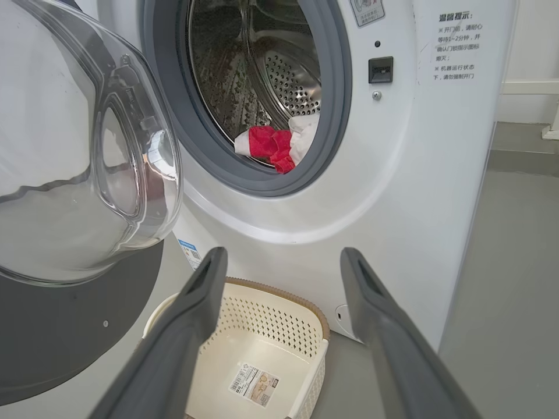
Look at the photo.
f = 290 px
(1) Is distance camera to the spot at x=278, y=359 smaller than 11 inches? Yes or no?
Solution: No.
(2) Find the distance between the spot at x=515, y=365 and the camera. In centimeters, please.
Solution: About 43.3 centimeters.
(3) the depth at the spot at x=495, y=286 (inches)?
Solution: Roughly 21.7 inches.
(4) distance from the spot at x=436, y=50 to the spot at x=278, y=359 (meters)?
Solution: Looks like 0.505 meters.
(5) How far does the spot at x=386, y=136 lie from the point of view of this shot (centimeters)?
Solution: It's 27.7 centimeters away.
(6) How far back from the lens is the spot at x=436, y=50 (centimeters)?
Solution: 20.8 centimeters, roughly.
